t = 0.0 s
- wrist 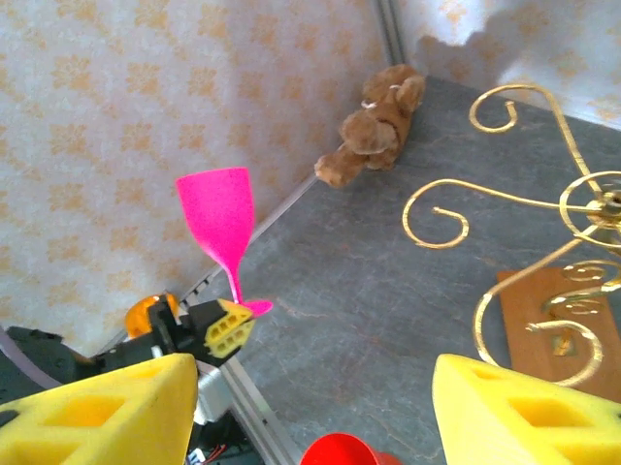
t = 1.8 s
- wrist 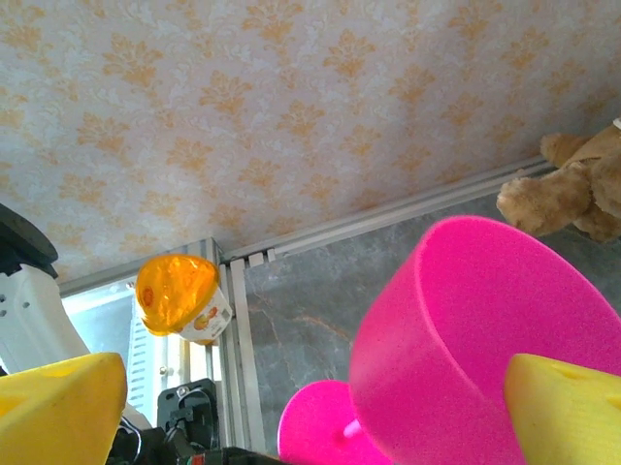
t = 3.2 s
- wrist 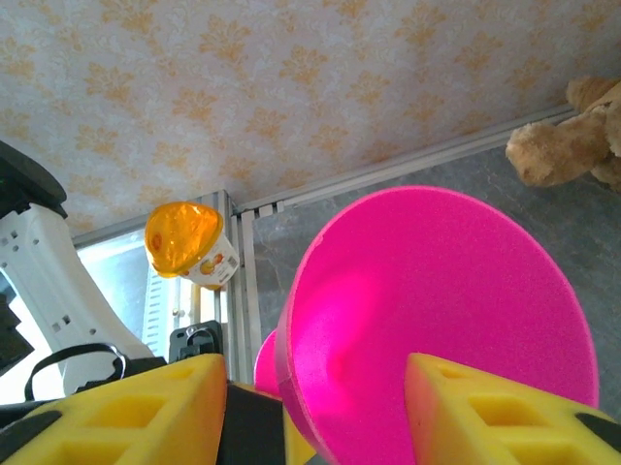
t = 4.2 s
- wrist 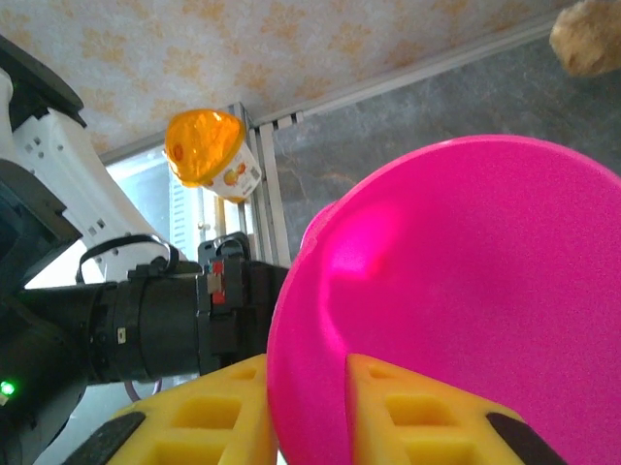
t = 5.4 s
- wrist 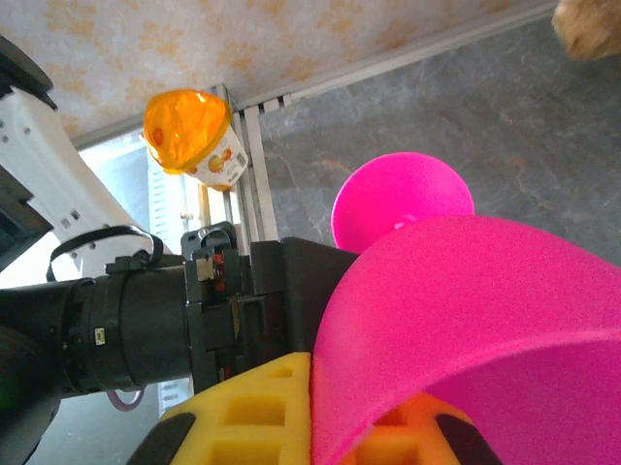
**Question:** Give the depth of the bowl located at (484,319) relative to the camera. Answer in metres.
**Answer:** Depth: 0.058 m.

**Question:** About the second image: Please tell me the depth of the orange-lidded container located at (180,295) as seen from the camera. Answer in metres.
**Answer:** The depth is 0.413 m.

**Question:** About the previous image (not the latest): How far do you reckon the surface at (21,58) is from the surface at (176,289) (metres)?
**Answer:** My estimate is 0.291 m.

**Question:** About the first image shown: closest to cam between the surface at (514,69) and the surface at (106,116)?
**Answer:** The surface at (106,116) sits closer.

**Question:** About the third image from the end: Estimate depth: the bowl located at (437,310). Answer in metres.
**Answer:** I'd estimate 0.145 m.

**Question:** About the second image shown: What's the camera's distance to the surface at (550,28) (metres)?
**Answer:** Somewhere near 0.441 m.

